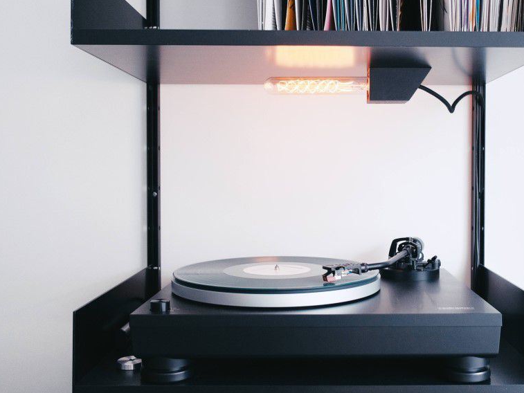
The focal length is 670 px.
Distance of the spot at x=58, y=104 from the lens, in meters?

1.26 metres

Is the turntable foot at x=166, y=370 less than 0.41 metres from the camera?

no

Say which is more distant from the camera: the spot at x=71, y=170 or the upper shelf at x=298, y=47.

the spot at x=71, y=170

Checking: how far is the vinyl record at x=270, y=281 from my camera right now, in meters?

0.92 metres

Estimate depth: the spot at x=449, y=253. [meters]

1.27 metres

